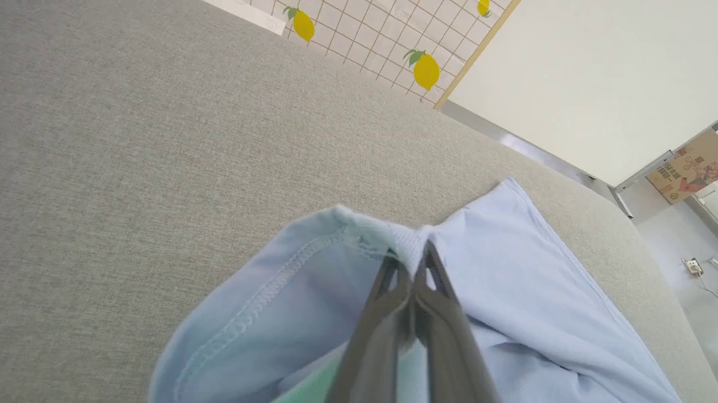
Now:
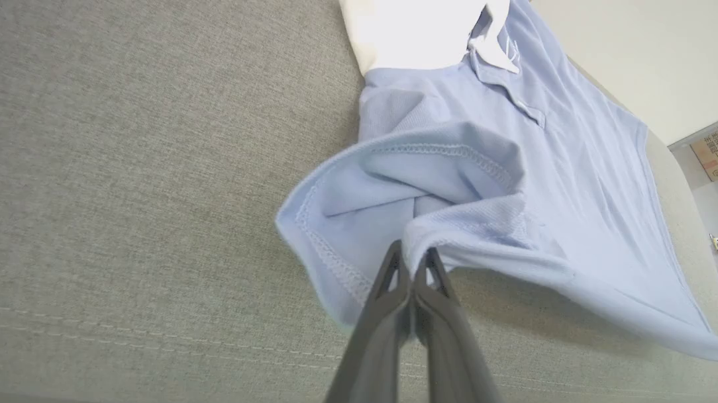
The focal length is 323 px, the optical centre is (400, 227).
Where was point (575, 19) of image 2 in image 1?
[508, 85]
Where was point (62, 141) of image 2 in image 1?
out of view
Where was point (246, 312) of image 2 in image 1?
out of view
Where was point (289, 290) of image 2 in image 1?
out of view
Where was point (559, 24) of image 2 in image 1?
[494, 91]
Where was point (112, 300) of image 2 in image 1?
out of view
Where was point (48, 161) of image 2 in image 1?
out of view
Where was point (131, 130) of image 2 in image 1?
out of view
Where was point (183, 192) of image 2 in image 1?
out of view
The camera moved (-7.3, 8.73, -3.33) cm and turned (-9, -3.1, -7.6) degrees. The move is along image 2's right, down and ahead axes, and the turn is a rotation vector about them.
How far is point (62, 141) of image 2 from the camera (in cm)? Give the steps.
Match in image 1: out of view, so can't triangulate
Depth ≈ 13.9 cm
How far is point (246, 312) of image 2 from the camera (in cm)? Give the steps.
Match in image 1: out of view, so can't triangulate
Depth ≈ 17.0 cm
